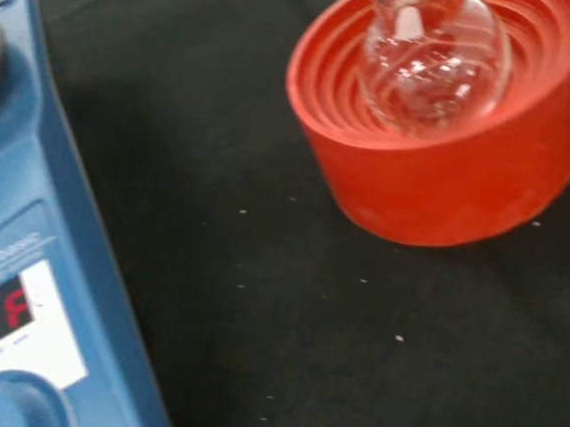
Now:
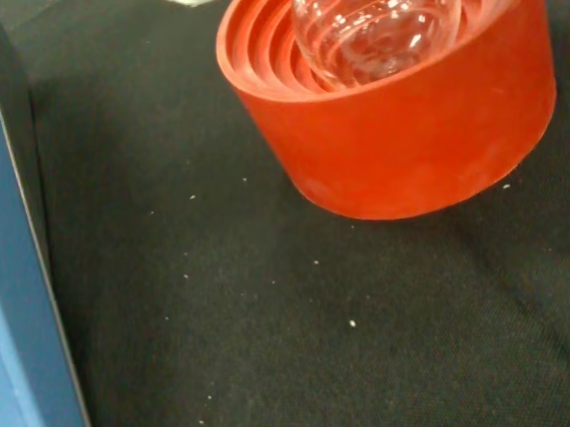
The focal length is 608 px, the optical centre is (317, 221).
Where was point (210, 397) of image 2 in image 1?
[269, 397]
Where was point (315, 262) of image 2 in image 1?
[363, 281]
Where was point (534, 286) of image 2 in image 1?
[561, 315]
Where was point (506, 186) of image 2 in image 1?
[536, 223]
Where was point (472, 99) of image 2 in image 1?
[518, 151]
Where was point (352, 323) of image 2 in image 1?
[399, 338]
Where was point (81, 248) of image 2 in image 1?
[137, 252]
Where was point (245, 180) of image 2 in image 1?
[293, 199]
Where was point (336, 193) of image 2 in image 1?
[385, 220]
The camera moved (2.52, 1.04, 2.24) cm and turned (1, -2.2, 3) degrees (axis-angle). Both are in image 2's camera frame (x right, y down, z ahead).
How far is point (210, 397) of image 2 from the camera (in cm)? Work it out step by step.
In image 1: (269, 397)
Lens distortion: small
With the camera's turn undone = (269, 397) rotated by (-1, 2.2, -3) degrees = (302, 410)
Disparity in x = 302 - 210 = 92 px
Pixels from centre = 302 - 317 = -15 px
Depth = (focal length * move right - pixels from centre * move ahead) / disparity = (608 * 2.52 - (-15) * 2.24) / 92 = (1532.16 - (-33.6)) / 92 = 1565.76 / 92 = 17.0 cm
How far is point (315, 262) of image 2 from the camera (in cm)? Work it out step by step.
In image 1: (363, 281)
Lens distortion: small
With the camera's turn undone = (363, 281) rotated by (-1, 2.2, -3) degrees = (390, 289)
Disparity in x = 390 - 315 = 75 px
Pixels from centre = 390 - 317 = 73 px
Depth = (focal length * move right - pixels from centre * move ahead) / disparity = (608 * 2.52 - 73 * 2.24) / 75 = (1532.16 - 163.52) / 75 = 1368.64 / 75 = 18.2 cm
